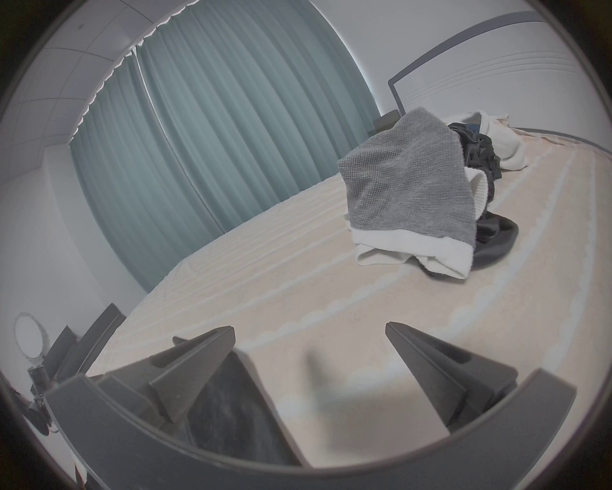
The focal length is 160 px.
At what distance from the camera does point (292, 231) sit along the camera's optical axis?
41.6 centimetres

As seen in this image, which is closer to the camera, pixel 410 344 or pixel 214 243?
pixel 410 344

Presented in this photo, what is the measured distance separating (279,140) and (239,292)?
1.291 m

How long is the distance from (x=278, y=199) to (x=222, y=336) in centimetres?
137.1

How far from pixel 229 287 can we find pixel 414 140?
15.36 inches

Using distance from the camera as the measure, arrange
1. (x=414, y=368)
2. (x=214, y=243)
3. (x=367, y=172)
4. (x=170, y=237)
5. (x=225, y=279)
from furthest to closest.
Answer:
(x=170, y=237) > (x=214, y=243) > (x=225, y=279) > (x=367, y=172) > (x=414, y=368)

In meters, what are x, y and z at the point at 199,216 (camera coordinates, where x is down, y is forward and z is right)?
(-0.259, 1.362, -0.982)

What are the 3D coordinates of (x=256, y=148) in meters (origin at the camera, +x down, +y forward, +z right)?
(-0.775, 1.186, -0.390)

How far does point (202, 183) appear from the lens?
1.249 meters

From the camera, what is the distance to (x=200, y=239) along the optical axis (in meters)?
1.452

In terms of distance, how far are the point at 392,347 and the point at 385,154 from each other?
8.62 inches

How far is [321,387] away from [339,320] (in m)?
0.061

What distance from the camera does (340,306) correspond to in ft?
0.518

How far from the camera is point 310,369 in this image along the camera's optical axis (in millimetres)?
115

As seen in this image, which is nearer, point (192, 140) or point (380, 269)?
point (380, 269)

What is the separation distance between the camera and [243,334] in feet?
0.599

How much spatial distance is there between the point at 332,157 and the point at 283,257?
4.124 feet

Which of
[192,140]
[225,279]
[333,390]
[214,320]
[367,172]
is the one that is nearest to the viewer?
[333,390]

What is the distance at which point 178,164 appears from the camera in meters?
1.150

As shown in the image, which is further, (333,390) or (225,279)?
(225,279)

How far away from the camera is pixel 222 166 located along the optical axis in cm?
121.2

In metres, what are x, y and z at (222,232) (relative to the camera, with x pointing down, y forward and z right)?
(-0.111, 1.429, -0.766)

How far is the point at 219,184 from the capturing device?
1270 millimetres
